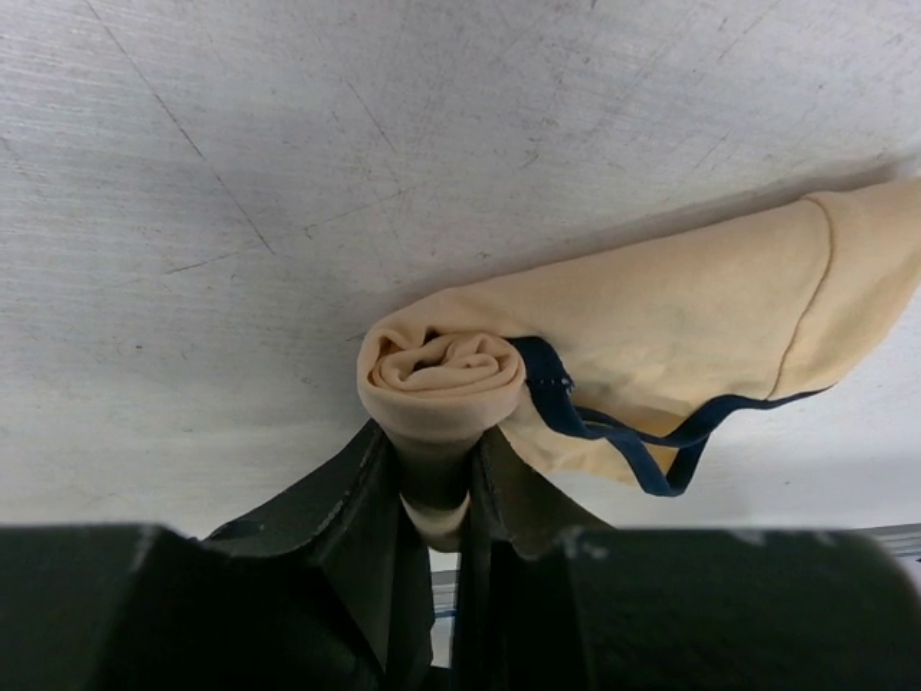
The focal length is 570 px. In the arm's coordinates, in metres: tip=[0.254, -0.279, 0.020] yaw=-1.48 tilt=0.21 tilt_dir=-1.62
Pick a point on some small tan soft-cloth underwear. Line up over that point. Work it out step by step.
Small tan soft-cloth underwear: pixel (759, 305)
Where the gripper would land: (438, 417)
Error right in the picture ~ 0.076 m
Error up in the picture ~ 0.031 m
Picture right, in the arm's axes = (cos(yaw), sin(yaw)) = (cos(-1.48), sin(-1.48)) = (0.091, -0.996)
Picture up, in the arm's axes = (-sin(yaw), cos(yaw)) = (0.996, 0.091)
Move = error right * picture right + error up * picture up = 0.076 * (0.091, -0.996) + 0.031 * (0.996, 0.091) = (0.038, -0.073) m
Target = tip + move = (0.254, -0.279) + (0.038, -0.073) = (0.292, -0.352) m
Length of the move = sqrt(0.038**2 + (-0.073)**2) = 0.082 m
Already lined up (within 0.02 m)? 0.082 >= 0.02, so no
